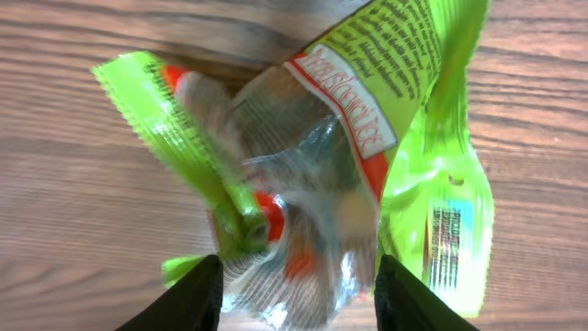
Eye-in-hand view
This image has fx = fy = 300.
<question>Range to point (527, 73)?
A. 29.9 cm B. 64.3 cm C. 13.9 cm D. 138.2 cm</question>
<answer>C</answer>
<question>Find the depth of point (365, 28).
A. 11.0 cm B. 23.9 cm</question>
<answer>A</answer>
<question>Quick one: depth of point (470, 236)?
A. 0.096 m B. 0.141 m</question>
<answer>B</answer>
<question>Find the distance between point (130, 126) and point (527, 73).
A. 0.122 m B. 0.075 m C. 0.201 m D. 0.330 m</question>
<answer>C</answer>
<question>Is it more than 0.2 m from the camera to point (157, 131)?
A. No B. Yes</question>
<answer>A</answer>
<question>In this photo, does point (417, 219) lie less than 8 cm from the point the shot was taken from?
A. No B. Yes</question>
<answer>A</answer>
